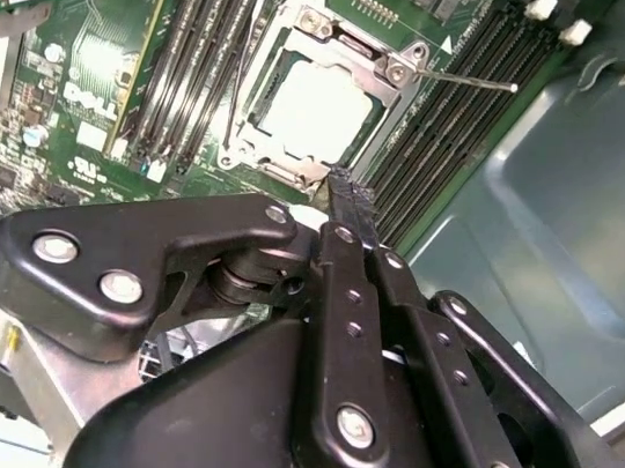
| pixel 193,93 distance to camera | 0.219 metres |
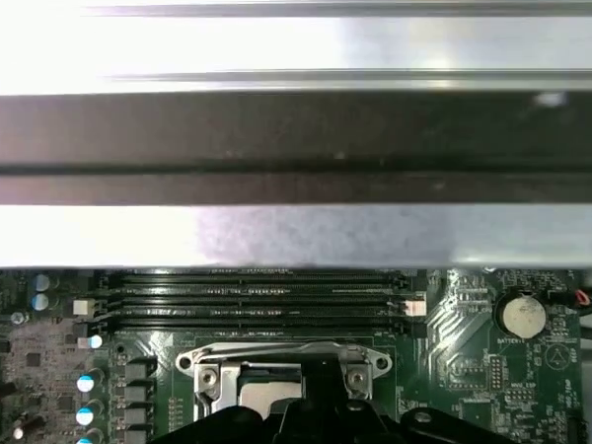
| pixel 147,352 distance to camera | 0.188 metres |
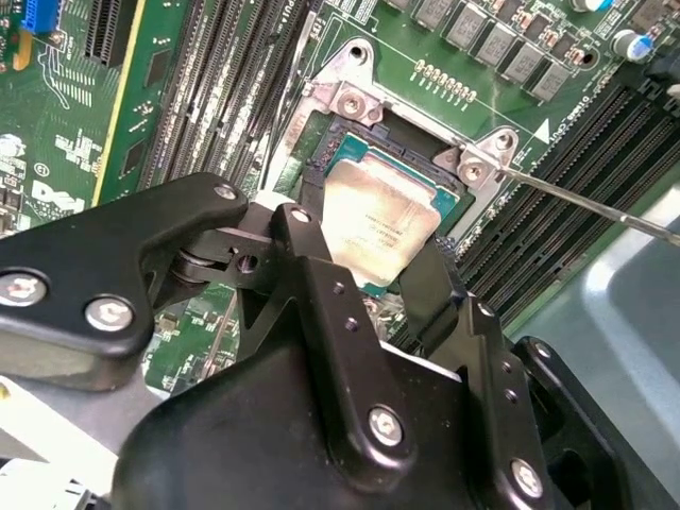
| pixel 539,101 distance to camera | 0.132 metres |
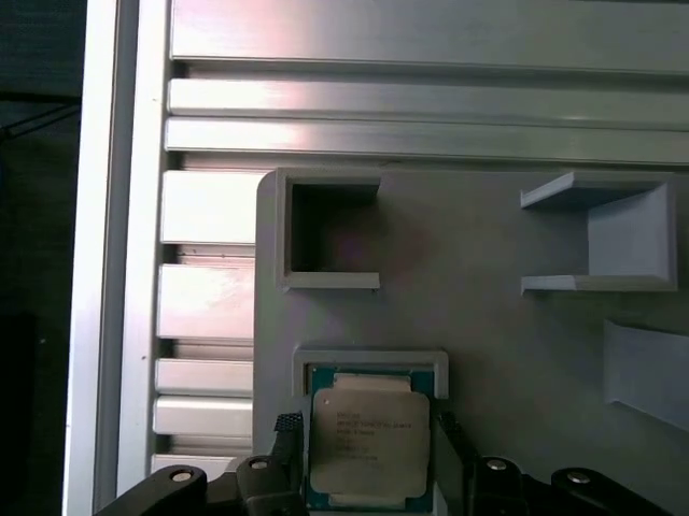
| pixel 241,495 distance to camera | 0.096 metres |
